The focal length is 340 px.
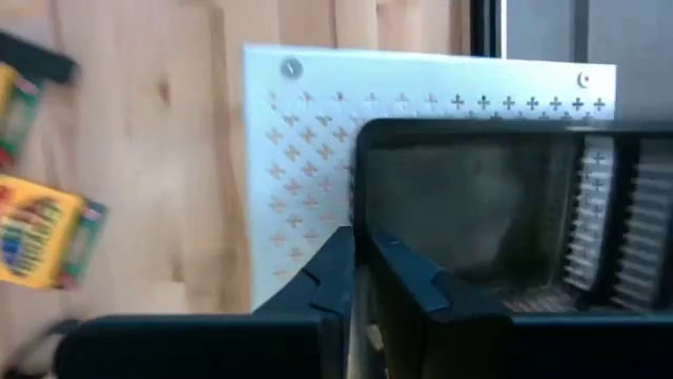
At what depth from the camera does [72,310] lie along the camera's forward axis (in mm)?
264

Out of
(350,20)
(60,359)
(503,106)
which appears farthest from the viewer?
(350,20)

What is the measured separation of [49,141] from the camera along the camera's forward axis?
25.2 centimetres

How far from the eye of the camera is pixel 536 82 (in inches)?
7.65

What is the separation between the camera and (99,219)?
0.865 ft

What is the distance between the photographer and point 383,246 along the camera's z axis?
0.090m

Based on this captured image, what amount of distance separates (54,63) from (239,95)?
126mm

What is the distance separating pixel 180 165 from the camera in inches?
10.86

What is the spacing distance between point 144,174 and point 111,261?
0.241 feet

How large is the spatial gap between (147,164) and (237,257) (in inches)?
4.08

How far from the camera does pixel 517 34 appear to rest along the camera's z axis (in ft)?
1.154

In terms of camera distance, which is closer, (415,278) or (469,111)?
(415,278)

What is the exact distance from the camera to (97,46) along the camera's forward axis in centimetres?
25.5

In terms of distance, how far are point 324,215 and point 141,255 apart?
7.39 inches

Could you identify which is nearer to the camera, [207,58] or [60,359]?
[60,359]

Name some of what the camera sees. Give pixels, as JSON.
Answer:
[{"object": "dark mesh basket", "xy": [494, 211]}]

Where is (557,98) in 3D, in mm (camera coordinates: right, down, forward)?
(131, -52, 198)

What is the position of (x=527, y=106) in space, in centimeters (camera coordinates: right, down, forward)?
(11.0, -4.6, 19.3)
